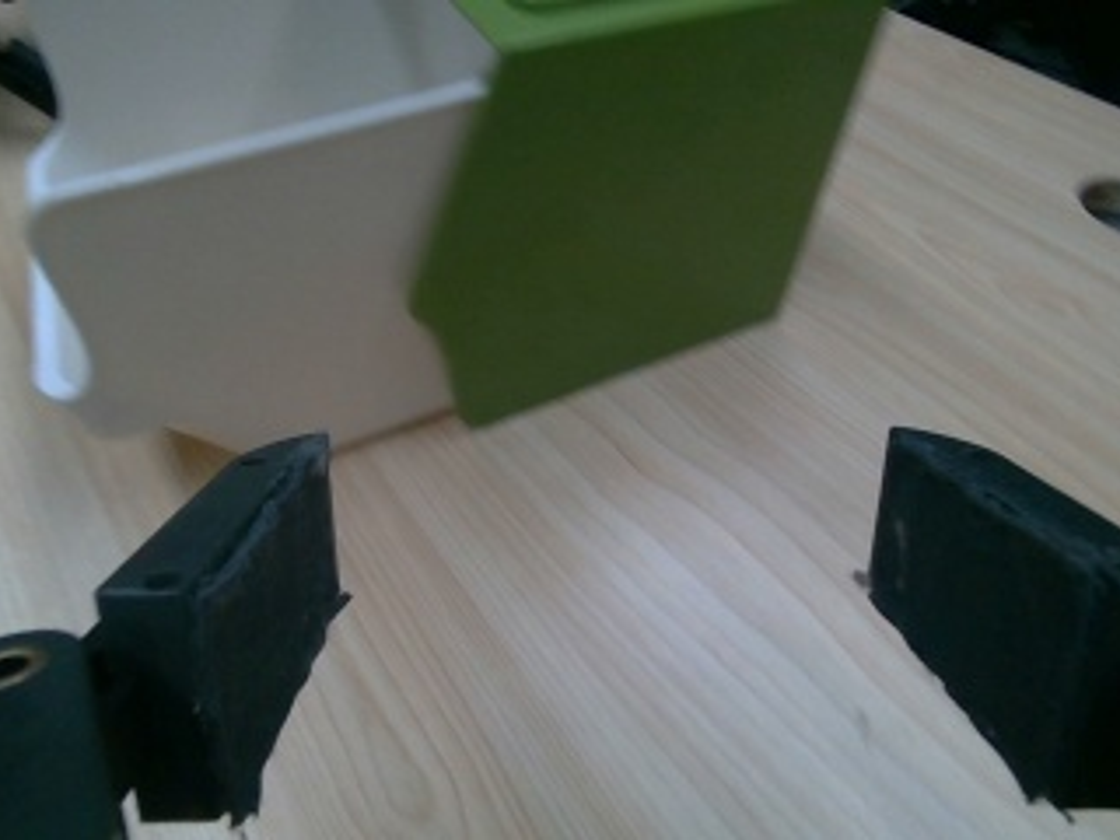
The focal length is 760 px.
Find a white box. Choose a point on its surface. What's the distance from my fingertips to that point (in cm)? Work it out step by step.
Where the fingertips would meet: at (601, 463), depth ≈ 11.2 cm
White box: at (239, 299), depth ≈ 19.1 cm
Forward = object depth − fingertip depth = 19.1 − 11.2 = 7.9 cm
Right of the fingertips ≈ -8.5 cm
Down from the fingertips ≈ -3.7 cm
Straight-line distance = √(forward² + right² + down²) = √(7.9² + (-8.5)² + (-3.7)²) = 12.2 cm
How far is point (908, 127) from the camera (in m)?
0.397
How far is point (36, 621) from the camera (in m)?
0.213
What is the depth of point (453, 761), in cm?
19.3
